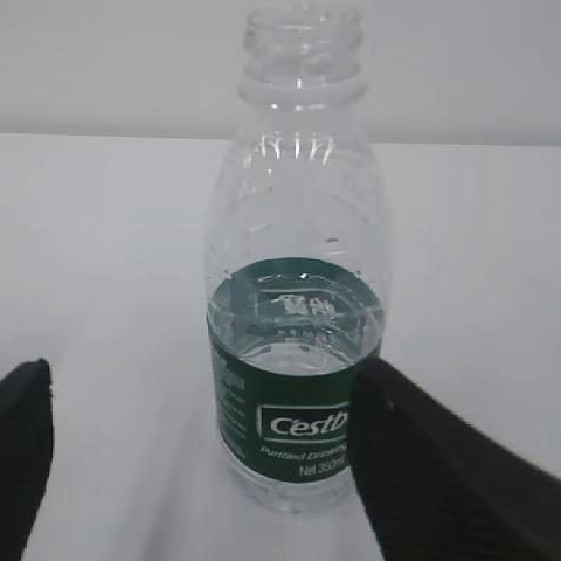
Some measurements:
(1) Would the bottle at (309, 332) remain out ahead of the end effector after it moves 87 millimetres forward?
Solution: No.
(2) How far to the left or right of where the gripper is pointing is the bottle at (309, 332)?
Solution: To be in line with the bottle at (309, 332), the fingertips should slide 34 millimetres to the right.
